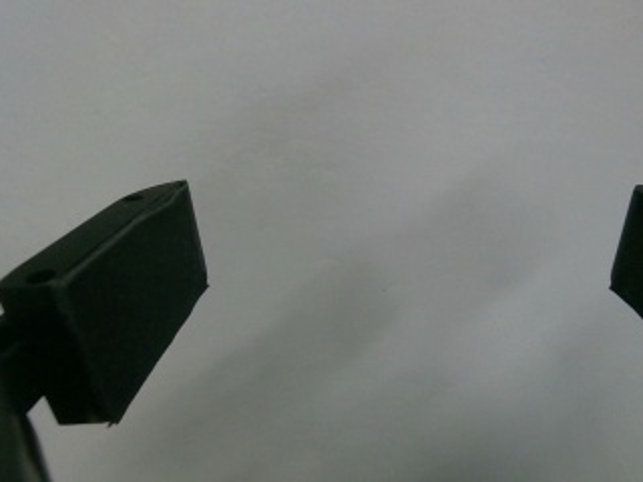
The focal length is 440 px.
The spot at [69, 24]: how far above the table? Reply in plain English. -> It's 0.0 inches up.
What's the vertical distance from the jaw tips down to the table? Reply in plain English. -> The tips are 1.9 inches up.
